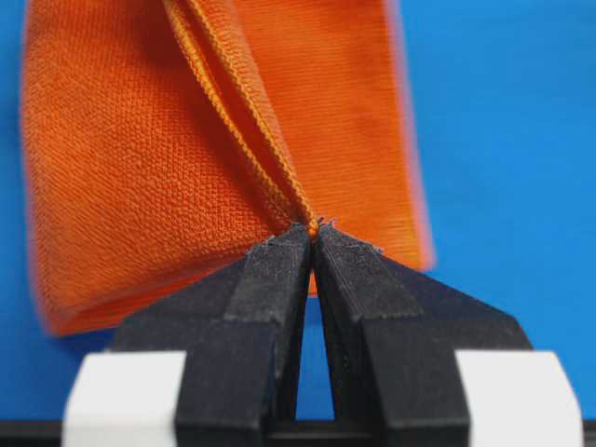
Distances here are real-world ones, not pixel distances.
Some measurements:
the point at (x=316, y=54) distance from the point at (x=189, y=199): 10 centimetres
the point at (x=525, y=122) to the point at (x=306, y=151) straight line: 9 centimetres
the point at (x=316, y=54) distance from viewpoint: 24 centimetres
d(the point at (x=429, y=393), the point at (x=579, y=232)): 19 centimetres
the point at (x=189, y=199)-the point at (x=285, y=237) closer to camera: the point at (x=285, y=237)
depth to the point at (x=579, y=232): 23 centimetres
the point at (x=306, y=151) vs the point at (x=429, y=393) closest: the point at (x=429, y=393)
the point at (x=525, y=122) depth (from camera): 25 centimetres
